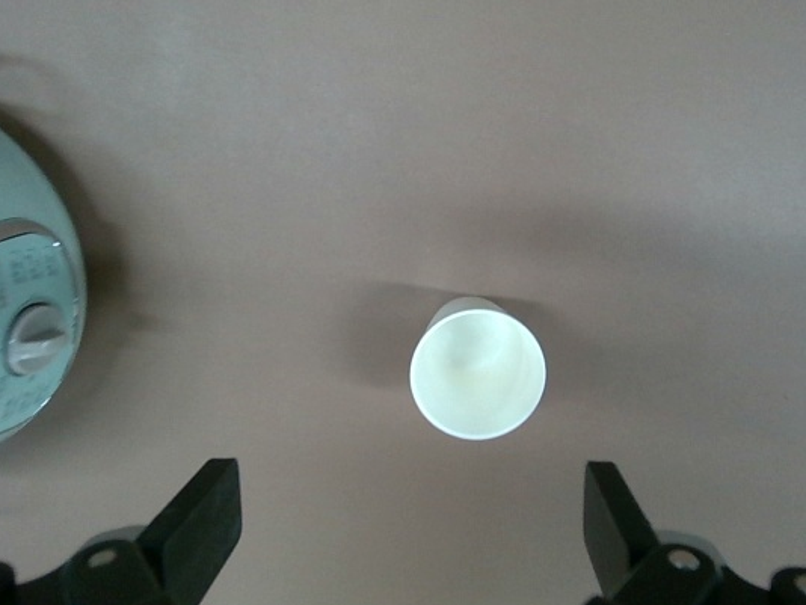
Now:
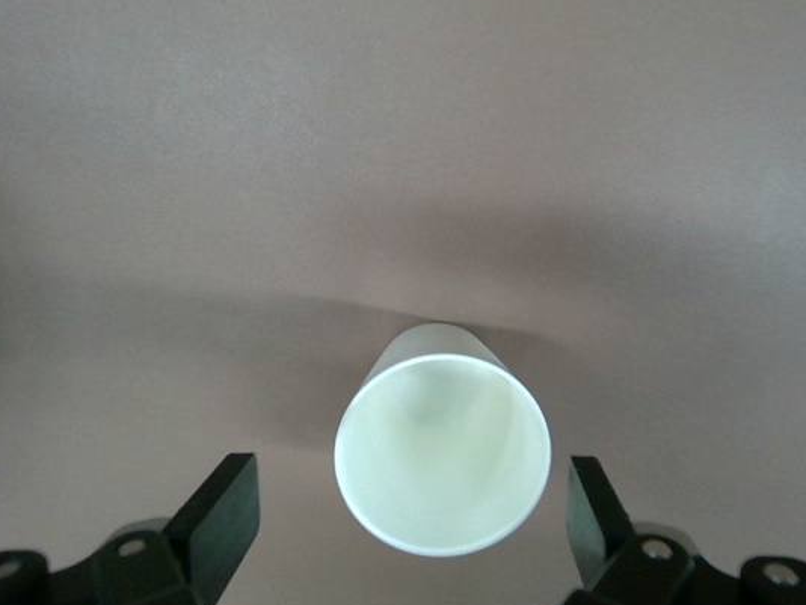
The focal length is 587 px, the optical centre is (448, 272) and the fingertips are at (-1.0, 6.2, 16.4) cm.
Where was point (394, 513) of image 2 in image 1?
[447, 417]
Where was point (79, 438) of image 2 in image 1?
[225, 386]
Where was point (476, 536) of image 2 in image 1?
[500, 427]
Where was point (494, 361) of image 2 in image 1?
[512, 316]
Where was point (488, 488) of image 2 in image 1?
[507, 401]
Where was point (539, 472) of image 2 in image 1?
[539, 386]
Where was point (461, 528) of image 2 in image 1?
[490, 424]
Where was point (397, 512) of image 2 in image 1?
[448, 417]
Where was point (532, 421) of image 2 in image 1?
[535, 357]
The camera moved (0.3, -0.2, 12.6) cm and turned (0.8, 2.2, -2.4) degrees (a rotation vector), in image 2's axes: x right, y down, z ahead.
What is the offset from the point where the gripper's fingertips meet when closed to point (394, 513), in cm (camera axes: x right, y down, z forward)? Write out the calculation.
In image 1: (447, 417)
Lens distortion: small
Without the rotation = (447, 417) rotated by (-0.8, -2.2, 2.4) degrees = (418, 425)
Shift in y = 425 − 513 = -88 px
Pixels from centre = 425 − 272 = 153 px
Depth = (focal length × move down − pixels from centre × move ahead) / shift = (587 × (-0.2) − 153 × 12.6) / (-88) = (-117.4 − 1927.8) / (-88) = -2045.2 / (-88) = 23.2 cm
Right of the camera = (x − centre x) × depth / focal length = (394 − 448) × 23.2 / 587 = -2.1 cm
Down from the camera = (y − centre y) × depth / focal length = (513 − 272) × 23.2 / 587 = 9.5 cm
From the fingertips = (right, down, depth) − fingertips = (-2.1, 9.5, 23.2) − (-1.0, 6.2, 16.4) = (-1.1, 3.3, 6.8) cm
Would closing now pinch that exact spot? no
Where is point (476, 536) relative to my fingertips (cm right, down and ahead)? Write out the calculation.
In image 1: (500, 427)
Lens distortion: small
Without the rotation = (500, 427) rotated by (-0.8, -2.2, 2.4) degrees = (471, 437)
Shift in y = 437 − 536 = -99 px
Pixels from centre = 437 − 272 = 165 px
Depth = (focal length × move down − pixels from centre × move ahead) / shift = (587 × (-0.2) − 165 × 12.6) / (-99) = (-117.4 − 2079) / (-99) = -2196.4 / (-99) = 22.2 cm
Right of the camera = (x − centre x) × depth / focal length = (476 − 448) × 22.2 / 587 = 1.1 cm
Down from the camera = (y − centre y) × depth / focal length = (536 − 272) × 22.2 / 587 = 10.0 cm
From the fingertips = (right, down, depth) − fingertips = (1.1, 10.0, 22.2) − (-1.0, 6.2, 16.4) = (2.1, 3.8, 5.8) cm
Would closing now pinch that exact spot? no
